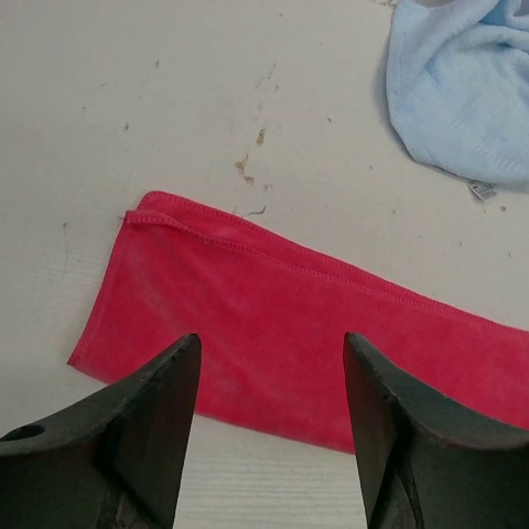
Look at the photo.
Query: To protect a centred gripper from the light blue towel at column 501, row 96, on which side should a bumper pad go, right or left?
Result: Right.
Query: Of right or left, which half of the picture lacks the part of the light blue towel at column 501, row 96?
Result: Left.
